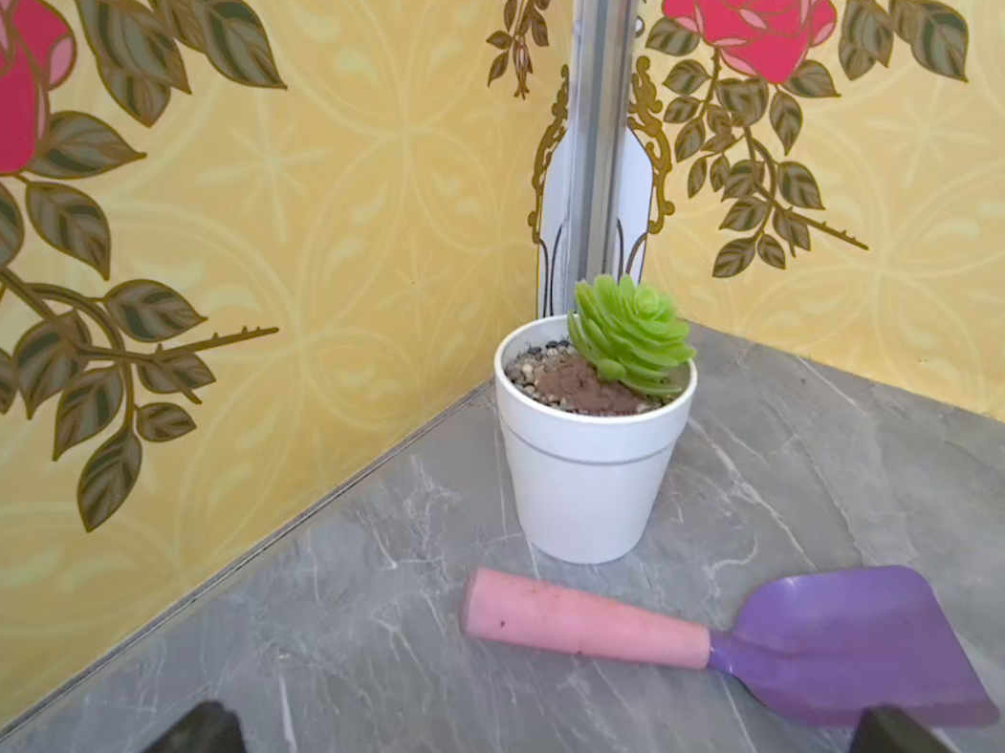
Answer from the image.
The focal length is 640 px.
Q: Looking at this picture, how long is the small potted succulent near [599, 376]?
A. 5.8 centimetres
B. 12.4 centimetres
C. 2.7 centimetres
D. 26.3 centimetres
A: B
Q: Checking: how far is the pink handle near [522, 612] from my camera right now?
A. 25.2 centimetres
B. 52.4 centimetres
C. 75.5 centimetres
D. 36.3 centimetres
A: A
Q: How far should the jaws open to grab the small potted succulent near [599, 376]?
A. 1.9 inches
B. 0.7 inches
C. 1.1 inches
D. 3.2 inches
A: D
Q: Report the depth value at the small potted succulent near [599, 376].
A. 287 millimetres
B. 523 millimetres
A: A
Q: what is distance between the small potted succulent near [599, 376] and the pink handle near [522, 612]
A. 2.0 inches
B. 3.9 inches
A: B
